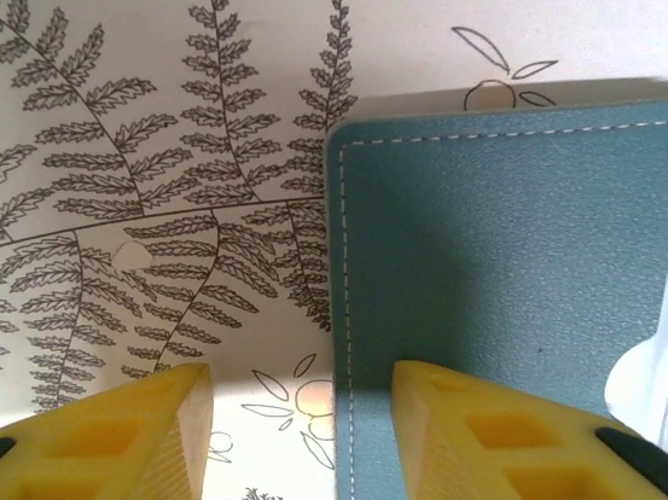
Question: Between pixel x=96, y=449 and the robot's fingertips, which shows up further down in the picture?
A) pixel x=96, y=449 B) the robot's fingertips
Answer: A) pixel x=96, y=449

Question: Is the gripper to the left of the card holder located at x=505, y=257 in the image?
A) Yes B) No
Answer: A) Yes

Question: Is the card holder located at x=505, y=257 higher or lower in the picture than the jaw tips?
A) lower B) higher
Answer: B) higher

